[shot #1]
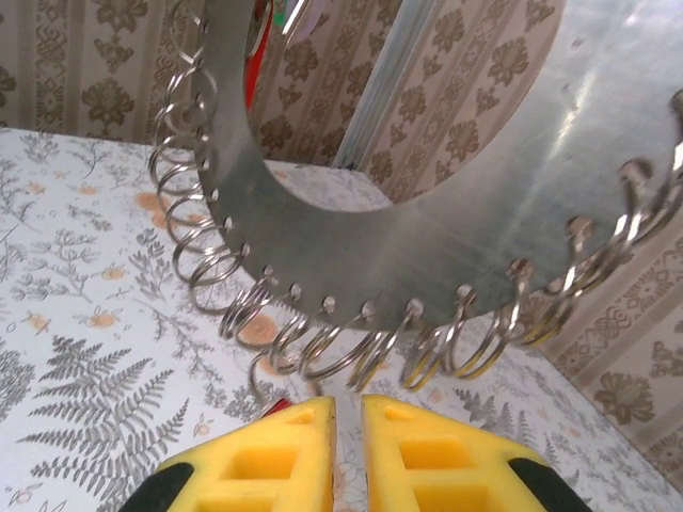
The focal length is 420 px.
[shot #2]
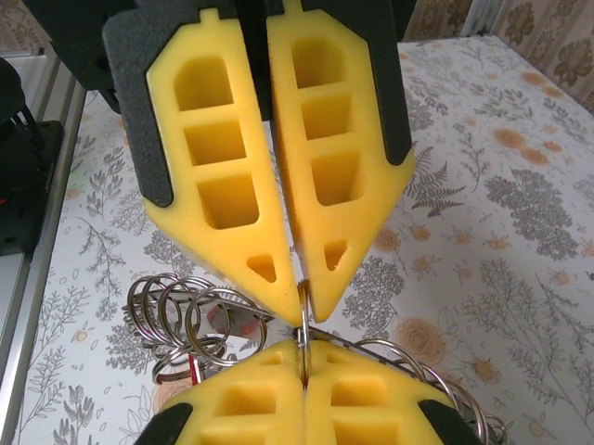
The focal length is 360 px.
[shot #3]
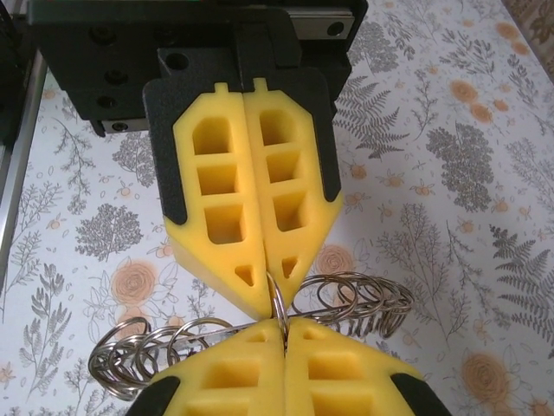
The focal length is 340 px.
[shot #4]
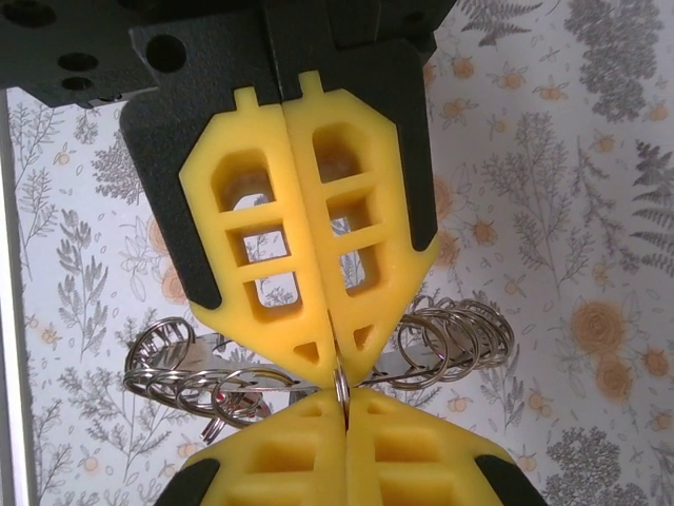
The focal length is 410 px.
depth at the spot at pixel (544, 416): 32 cm
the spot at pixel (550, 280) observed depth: 33 cm
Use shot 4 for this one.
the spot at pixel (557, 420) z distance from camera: 32 cm
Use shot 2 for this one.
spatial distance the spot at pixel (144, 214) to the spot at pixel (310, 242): 35 cm
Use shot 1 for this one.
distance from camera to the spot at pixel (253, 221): 12 cm
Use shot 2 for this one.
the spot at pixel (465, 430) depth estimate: 6 cm
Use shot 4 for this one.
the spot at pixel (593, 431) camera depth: 32 cm
